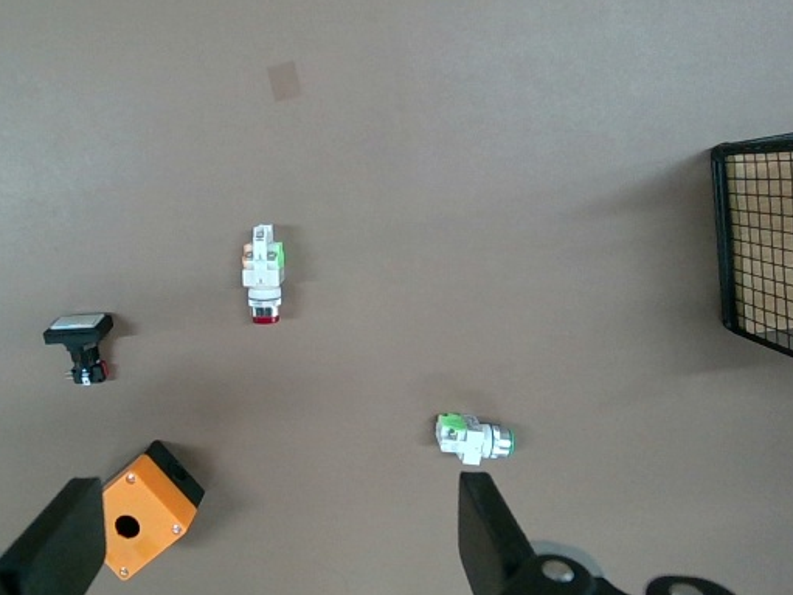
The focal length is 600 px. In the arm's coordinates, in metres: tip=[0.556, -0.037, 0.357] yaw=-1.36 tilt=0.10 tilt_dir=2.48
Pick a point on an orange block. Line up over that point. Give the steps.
Orange block: pixel (148, 510)
Spot straight below the gripper: (343, 268)
Gap right in the image ≈ -0.164 m
Gap up in the image ≈ -0.192 m
Image right, in the arm's axes = (cos(yaw), sin(yaw)) = (cos(-1.36), sin(-1.36)) = (0.209, -0.978)
Image up, in the arm's axes = (-sin(yaw), cos(yaw)) = (0.978, 0.209)
Move = gap right * image right + gap up * image up = -0.164 * (0.209, -0.978) + (-0.192) * (0.978, 0.209) = (-0.222, 0.120) m
Goal = tip + move = (0.556, -0.037) + (-0.222, 0.120) = (0.334, 0.083) m
Length of the move = sqrt((-0.222)^2 + 0.120^2) = 0.252 m
Lined up to begin with (within 0.02 m)? 0.252 >= 0.02, so no
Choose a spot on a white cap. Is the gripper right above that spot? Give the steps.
White cap: pixel (79, 344)
Spot straight below the gripper: (343, 268)
Gap right in the image ≈ -0.226 m
Gap up in the image ≈ -0.058 m
Image right, in the arm's axes = (cos(yaw), sin(yaw)) = (cos(-1.36), sin(-1.36)) = (0.209, -0.978)
Image up, in the arm's axes = (-sin(yaw), cos(yaw)) = (0.978, 0.209)
Move = gap right * image right + gap up * image up = -0.226 * (0.209, -0.978) + (-0.058) * (0.978, 0.209) = (-0.104, 0.209) m
Goal = tip + move = (0.556, -0.037) + (-0.104, 0.209) = (0.452, 0.172) m
Length of the move = sqrt((-0.104)^2 + 0.209^2) = 0.233 m
Lined up (within 0.02 m)? 0.233 >= 0.02, so no
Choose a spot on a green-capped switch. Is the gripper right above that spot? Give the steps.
Green-capped switch: pixel (474, 437)
Spot straight below the gripper: (343, 268)
Gap right in the image ≈ 0.110 m
Gap up in the image ≈ -0.140 m
Image right, in the arm's axes = (cos(yaw), sin(yaw)) = (cos(-1.36), sin(-1.36)) = (0.209, -0.978)
Image up, in the arm's axes = (-sin(yaw), cos(yaw)) = (0.978, 0.209)
Move = gap right * image right + gap up * image up = 0.110 * (0.209, -0.978) + (-0.140) * (0.978, 0.209) = (-0.114, -0.137) m
Goal = tip + move = (0.556, -0.037) + (-0.114, -0.137) = (0.442, -0.174) m
Length of the move = sqrt((-0.114)^2 + (-0.137)^2) = 0.178 m
Lined up (within 0.02 m)? 0.178 >= 0.02, so no
